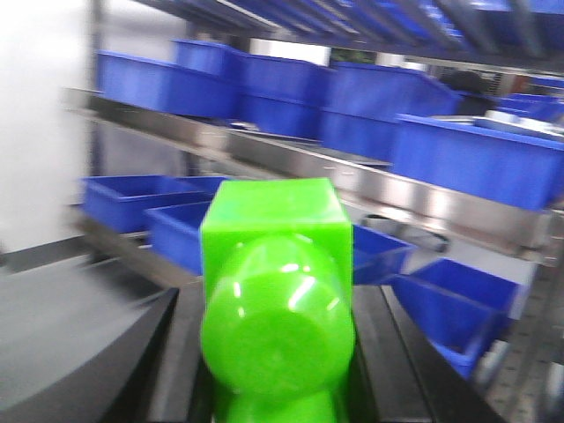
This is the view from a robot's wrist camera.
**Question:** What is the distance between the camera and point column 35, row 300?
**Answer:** Roughly 2079 millimeters.

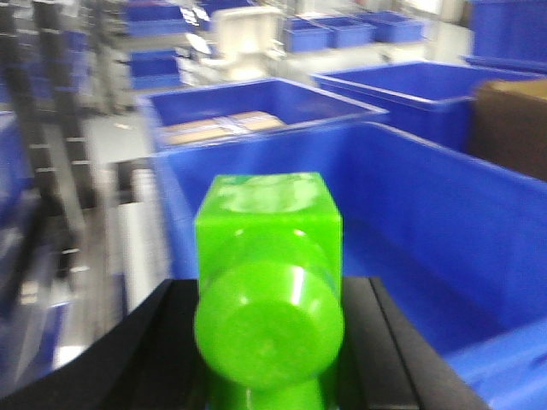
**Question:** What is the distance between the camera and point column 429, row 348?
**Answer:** Roughly 81 millimeters.

